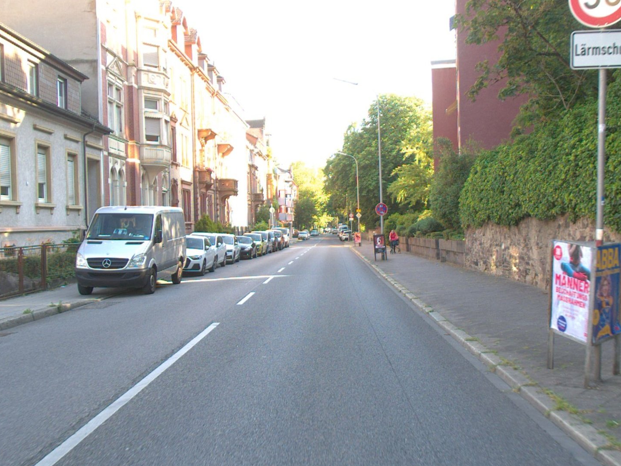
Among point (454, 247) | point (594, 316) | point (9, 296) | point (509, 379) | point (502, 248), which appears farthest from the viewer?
point (454, 247)

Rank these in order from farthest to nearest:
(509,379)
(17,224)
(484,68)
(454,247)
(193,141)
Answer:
(193,141)
(454,247)
(17,224)
(484,68)
(509,379)

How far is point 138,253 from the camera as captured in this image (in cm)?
1823

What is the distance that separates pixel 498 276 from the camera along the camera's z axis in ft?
62.0

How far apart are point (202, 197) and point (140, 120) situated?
17.9m

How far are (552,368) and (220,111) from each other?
5993cm

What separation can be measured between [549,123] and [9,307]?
13056 millimetres

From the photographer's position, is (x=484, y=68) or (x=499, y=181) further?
(x=499, y=181)

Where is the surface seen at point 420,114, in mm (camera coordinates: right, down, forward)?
(12210, -12437, 76798)

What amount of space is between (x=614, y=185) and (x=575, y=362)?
4153 millimetres

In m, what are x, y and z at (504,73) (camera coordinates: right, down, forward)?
(3.64, -2.86, 13.04)

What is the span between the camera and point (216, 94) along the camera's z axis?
201 feet

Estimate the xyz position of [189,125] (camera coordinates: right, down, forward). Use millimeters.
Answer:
(-8767, -7441, 50288)

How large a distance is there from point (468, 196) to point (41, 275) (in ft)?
44.0

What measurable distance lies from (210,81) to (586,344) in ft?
189

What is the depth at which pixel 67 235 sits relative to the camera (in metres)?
27.0

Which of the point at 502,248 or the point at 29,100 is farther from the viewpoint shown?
the point at 29,100

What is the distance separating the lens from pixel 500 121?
32.8m

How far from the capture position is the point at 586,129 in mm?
11798

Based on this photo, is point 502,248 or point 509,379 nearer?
point 509,379

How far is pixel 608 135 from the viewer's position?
1080 cm

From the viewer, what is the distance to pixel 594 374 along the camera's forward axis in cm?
691

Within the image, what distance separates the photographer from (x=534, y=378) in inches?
275
